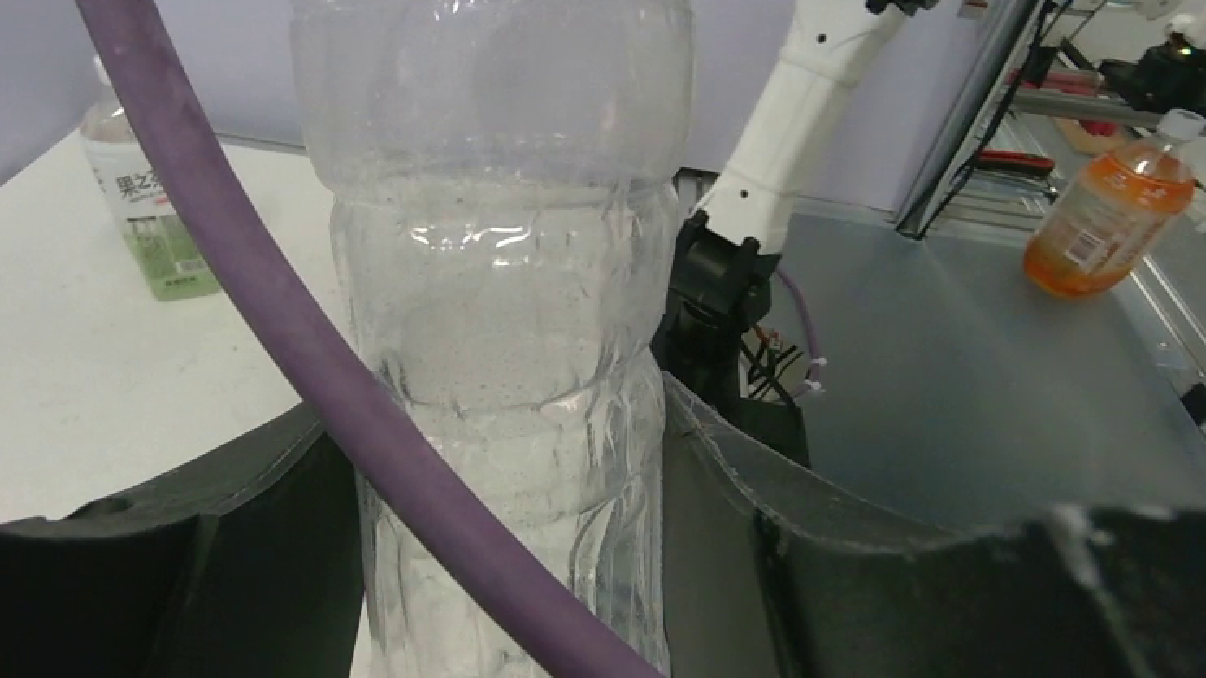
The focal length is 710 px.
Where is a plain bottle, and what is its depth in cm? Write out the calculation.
Position in the image: (1127, 194)
Edge pixels: (1083, 169), (1158, 234)
Size in pixels = sqrt((1158 - 1083)**2 + (234 - 169)**2) = 99 px
Real size ~ 9.3 cm
Depth = focal length * real size / size in pixels = 710 * 9.3 / 99 = 66.7 cm
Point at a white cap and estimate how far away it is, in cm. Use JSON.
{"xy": [1185, 124], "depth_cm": 66.9}
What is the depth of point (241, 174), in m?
0.817
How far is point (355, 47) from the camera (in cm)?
9.8
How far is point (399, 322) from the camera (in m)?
0.103
